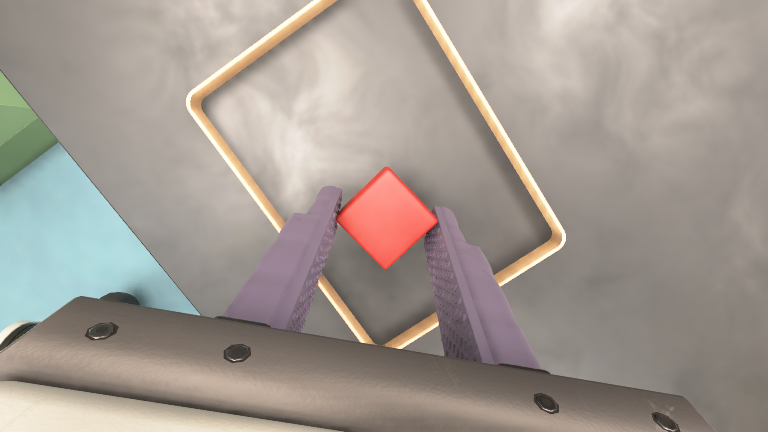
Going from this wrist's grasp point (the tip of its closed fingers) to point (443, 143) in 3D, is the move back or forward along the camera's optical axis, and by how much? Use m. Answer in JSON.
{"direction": "forward", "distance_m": 0.049}

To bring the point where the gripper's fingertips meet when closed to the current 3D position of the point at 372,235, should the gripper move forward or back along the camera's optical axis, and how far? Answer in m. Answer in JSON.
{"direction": "back", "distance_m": 0.027}

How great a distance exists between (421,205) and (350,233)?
0.04 m

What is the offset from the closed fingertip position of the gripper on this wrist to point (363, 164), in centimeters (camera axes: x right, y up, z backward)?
(-1.4, 3.6, -5.1)

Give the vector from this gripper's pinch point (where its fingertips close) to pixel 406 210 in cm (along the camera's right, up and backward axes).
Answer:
(1.1, 0.3, 2.9)

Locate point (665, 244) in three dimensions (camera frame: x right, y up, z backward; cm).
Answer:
(20.4, -2.1, -27.3)

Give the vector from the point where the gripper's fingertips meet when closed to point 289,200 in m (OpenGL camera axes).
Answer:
(-0.066, 0.011, -0.054)

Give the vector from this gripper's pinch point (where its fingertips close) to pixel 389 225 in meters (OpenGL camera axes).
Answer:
(0.002, -0.004, 0.027)

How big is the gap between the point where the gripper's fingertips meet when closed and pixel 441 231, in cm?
4.4

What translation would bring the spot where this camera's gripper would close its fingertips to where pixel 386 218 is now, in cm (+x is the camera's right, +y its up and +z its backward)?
(0.1, -0.1, 2.8)

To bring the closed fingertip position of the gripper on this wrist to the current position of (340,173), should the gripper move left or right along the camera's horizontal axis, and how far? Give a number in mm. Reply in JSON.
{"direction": "left", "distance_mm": 30}

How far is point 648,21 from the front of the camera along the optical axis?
24.6 cm

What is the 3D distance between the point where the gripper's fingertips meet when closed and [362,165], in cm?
6.4

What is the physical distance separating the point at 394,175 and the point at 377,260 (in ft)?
0.14

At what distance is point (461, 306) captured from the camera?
122 millimetres

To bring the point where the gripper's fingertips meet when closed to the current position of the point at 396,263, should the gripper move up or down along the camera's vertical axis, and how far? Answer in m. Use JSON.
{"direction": "down", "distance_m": 0.034}

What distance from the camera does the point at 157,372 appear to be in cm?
6.2

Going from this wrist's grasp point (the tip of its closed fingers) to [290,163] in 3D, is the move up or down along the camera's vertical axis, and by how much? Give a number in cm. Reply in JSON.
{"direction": "up", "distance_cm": 3.6}

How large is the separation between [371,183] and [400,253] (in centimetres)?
3.7

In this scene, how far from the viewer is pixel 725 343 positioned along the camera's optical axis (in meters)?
0.29
